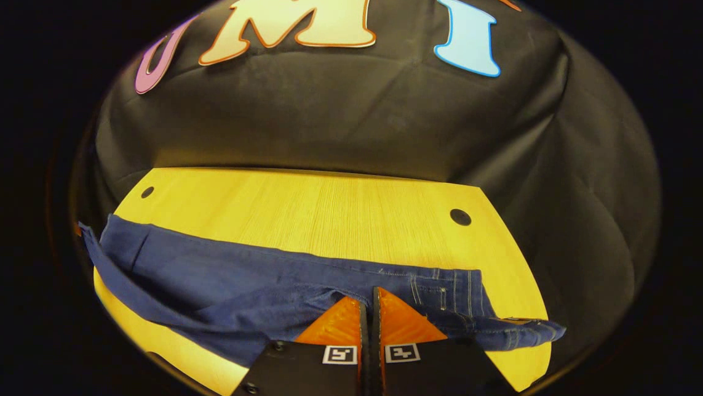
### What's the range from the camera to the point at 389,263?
0.277 meters

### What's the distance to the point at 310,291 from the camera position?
0.218 meters

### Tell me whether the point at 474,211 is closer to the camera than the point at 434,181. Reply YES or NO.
YES

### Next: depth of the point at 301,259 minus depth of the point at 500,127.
-0.083 meters

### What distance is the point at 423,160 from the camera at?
0.457 meters

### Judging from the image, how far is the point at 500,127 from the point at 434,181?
0.255 meters

